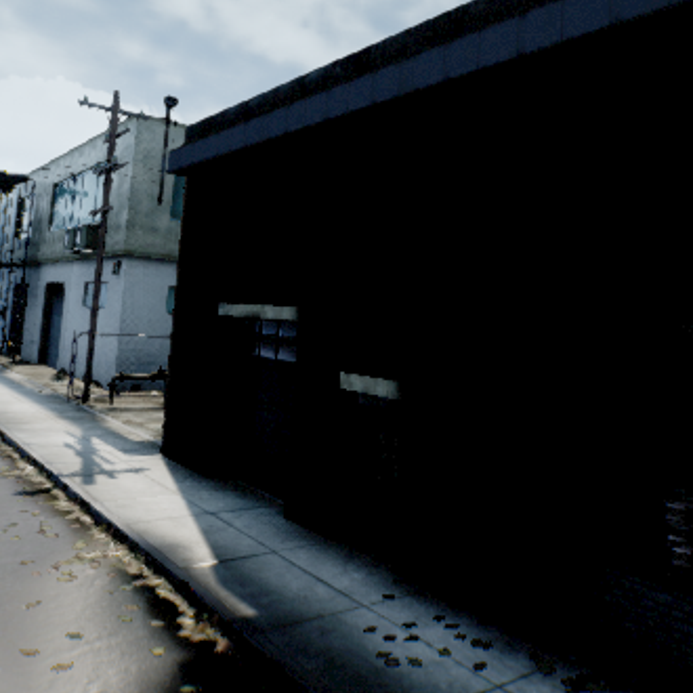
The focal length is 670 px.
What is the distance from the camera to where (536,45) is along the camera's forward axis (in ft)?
18.3

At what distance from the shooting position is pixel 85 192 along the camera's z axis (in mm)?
28106

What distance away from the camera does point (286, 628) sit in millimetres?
7143

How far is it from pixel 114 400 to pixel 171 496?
11.8 meters

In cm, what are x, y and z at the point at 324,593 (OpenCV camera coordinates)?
(-27, 275, 811)

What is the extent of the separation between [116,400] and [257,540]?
46.6 feet

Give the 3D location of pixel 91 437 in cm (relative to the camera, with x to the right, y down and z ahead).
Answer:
(-595, 202, 1586)

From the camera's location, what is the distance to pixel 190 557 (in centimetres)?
885

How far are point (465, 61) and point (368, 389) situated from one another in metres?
4.60

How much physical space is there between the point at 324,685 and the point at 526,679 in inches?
73.3

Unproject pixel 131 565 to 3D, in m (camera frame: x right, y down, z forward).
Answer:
(-2.75, 2.72, 8.91)

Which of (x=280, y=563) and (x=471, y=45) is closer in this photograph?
(x=471, y=45)

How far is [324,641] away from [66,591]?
3201mm

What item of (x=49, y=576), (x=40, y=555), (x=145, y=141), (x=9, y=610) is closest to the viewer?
(x=9, y=610)

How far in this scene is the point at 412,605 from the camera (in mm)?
7975

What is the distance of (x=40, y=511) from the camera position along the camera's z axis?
10.8 metres

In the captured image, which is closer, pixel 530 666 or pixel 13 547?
pixel 530 666

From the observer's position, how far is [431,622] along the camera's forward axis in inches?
299

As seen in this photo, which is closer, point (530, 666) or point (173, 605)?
point (530, 666)

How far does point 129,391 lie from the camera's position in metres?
24.1

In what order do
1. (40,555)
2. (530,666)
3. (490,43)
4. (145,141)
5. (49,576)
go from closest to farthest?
1. (490,43)
2. (530,666)
3. (49,576)
4. (40,555)
5. (145,141)

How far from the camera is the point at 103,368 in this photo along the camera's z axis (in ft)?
80.7

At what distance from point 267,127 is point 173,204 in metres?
16.5
